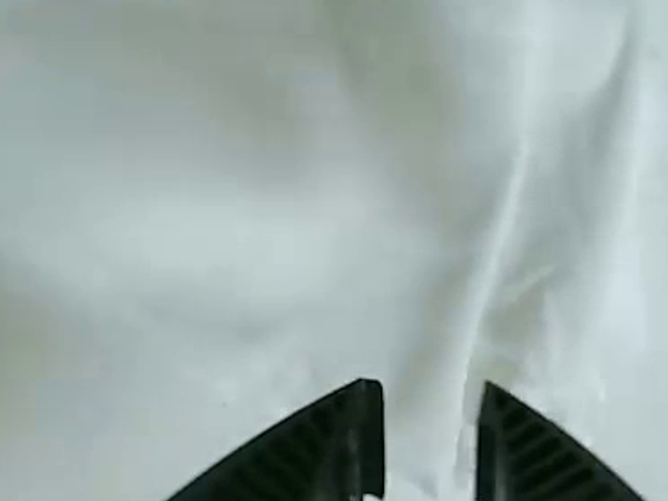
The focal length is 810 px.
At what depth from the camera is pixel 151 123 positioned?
16.8 cm

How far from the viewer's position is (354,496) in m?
0.124

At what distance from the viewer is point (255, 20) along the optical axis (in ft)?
0.532

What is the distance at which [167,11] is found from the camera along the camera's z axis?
0.162 meters

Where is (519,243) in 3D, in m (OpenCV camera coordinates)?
(0.040, -0.002, 0.171)

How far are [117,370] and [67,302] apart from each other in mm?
18

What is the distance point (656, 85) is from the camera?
0.533ft

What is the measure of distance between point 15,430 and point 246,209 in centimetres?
7.2

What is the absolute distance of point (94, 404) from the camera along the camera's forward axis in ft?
0.601

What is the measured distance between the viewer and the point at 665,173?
0.167 metres

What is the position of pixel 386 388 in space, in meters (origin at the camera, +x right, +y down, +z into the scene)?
(0.012, 0.031, 0.181)

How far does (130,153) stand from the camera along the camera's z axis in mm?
169

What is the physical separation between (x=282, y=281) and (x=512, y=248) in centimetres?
5.0

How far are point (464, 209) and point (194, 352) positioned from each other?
2.60 inches

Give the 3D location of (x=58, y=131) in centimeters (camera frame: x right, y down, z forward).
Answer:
(-5.4, -2.3, 16.9)

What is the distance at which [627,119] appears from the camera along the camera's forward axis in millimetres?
164

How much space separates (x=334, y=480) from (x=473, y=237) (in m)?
0.073

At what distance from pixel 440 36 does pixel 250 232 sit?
56mm
